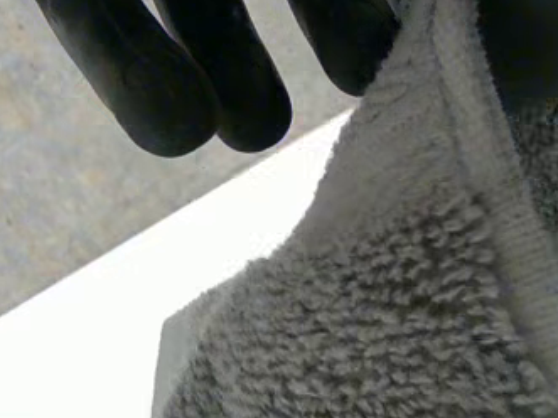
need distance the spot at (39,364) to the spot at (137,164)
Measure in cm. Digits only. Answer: 18.7
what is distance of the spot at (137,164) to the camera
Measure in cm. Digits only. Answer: 60.9
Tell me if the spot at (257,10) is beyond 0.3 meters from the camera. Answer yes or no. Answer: yes
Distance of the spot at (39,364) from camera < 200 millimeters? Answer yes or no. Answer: no
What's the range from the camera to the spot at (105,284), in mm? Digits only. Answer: 571
